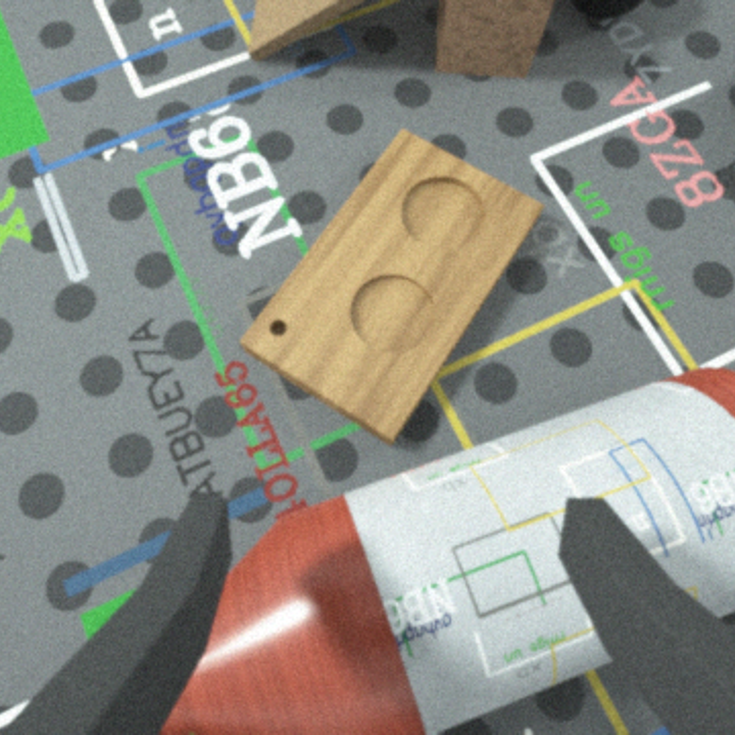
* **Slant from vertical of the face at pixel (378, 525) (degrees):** 51
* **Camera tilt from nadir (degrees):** 18
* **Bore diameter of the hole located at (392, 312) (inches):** 1.3
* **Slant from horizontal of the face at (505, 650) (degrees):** 29
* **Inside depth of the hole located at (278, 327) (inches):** 0.3
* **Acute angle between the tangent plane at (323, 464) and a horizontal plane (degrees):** 0
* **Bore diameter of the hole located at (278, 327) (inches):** 0.3
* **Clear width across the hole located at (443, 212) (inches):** 1.3
